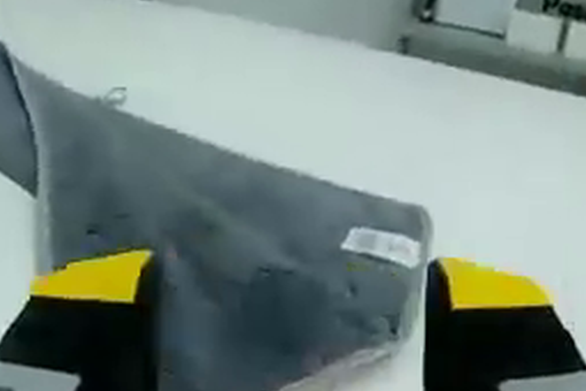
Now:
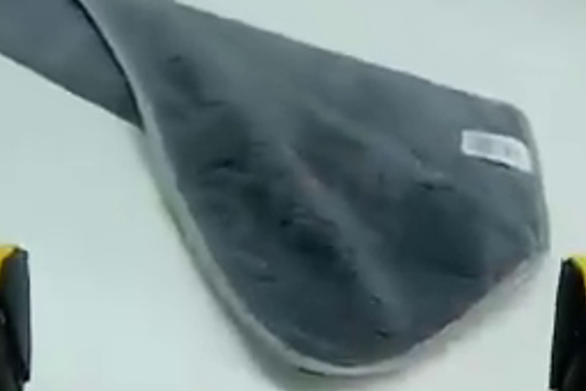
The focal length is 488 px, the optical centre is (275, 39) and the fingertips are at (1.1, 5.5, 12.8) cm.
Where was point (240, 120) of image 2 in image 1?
[114, 197]
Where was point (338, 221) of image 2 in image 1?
[179, 289]
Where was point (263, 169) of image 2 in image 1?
[123, 240]
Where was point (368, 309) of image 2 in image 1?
[184, 368]
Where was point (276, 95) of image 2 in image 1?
[164, 186]
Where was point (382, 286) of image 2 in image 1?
[201, 350]
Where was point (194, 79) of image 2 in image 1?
[87, 165]
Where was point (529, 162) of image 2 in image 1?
[417, 258]
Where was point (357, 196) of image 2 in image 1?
[205, 272]
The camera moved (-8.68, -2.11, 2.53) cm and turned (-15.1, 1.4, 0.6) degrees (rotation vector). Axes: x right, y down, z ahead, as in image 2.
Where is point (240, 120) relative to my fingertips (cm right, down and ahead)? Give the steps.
In image 1: (114, 197)
Lens distortion: too large to triangulate
Depth ~ 28.5 cm
Right of the camera = (x - centre x) * depth / focal length = (240 - 275) * 28.5 / 488 = -2.0 cm
Down from the camera = (y - centre y) * depth / focal length = (120 - 39) * 28.5 / 488 = 4.7 cm
From the fingertips = (right, down, depth) - fingertips = (-2.0, 4.7, 28.5) - (1.1, 5.5, 12.8) = (-3.1, -0.8, 15.7) cm
Between the fingers? no
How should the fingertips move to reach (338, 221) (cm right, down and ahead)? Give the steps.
In image 1: (179, 289)
Lens distortion: too large to triangulate
Depth ~ 23.3 cm
Right of the camera ~ 3.2 cm
Down from the camera ~ 9.2 cm
From the fingertips = (right, down, depth) - fingertips = (3.2, 9.2, 23.3) - (1.1, 5.5, 12.8) = (2.1, 3.7, 10.5) cm
Between the fingers? no
